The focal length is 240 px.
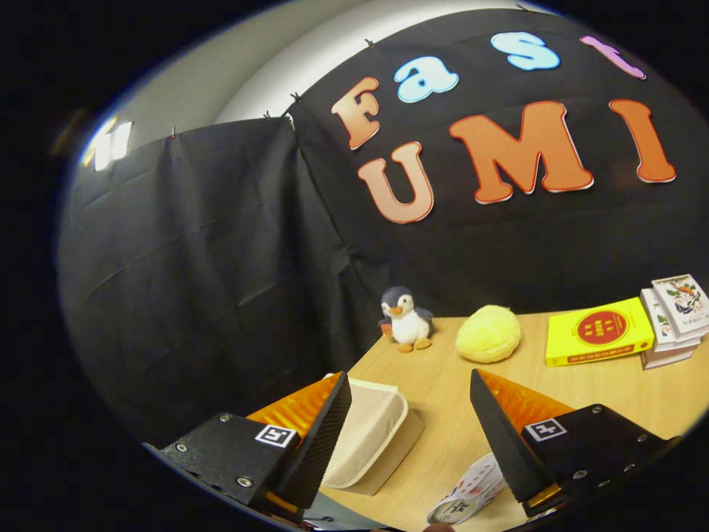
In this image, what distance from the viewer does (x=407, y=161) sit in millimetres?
749

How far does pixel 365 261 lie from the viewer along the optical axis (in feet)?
3.725

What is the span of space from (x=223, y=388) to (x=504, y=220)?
4.146 ft

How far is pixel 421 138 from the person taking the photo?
67.1 cm

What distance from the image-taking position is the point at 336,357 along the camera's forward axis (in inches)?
45.37

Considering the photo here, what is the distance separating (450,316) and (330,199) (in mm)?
810

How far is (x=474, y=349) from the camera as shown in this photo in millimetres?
487

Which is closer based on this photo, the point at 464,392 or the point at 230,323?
the point at 464,392

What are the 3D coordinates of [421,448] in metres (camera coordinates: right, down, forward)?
(0.103, 0.406, 0.326)

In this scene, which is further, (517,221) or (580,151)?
(517,221)

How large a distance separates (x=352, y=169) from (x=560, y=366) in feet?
3.407

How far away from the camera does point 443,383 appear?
0.495 m

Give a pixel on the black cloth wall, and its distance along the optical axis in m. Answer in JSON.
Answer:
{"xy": [207, 258], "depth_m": 0.854}

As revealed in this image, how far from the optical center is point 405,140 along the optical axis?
714 mm

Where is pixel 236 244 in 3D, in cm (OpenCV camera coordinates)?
(-50.1, -10.3, 93.6)

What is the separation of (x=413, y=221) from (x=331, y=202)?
1.494 feet

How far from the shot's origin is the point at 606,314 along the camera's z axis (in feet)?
1.049

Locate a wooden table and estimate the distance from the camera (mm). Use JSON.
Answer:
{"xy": [591, 399], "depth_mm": 213}

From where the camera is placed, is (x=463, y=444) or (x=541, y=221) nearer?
(x=463, y=444)
